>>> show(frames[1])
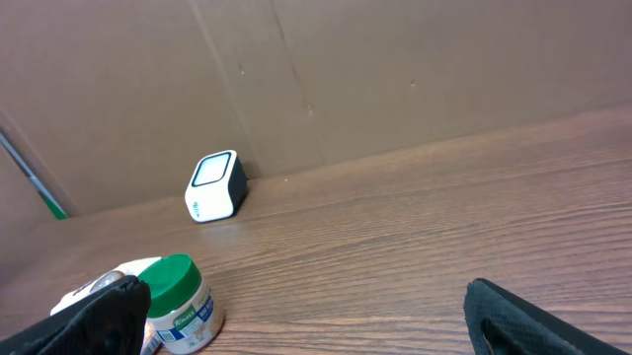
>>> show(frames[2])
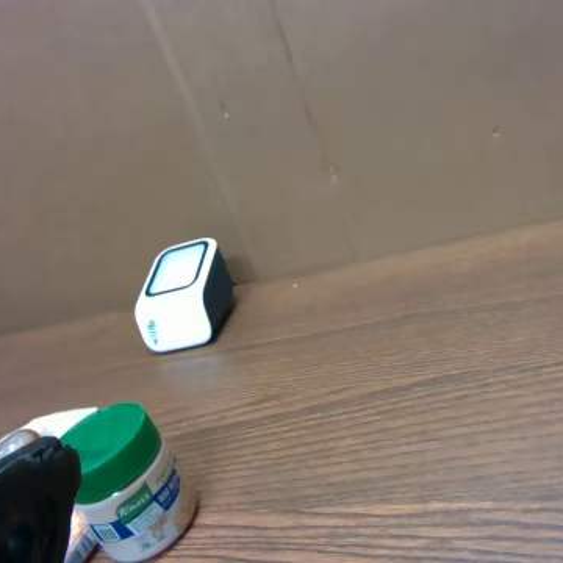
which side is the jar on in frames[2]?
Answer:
Left.
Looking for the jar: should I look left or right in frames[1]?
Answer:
Left.
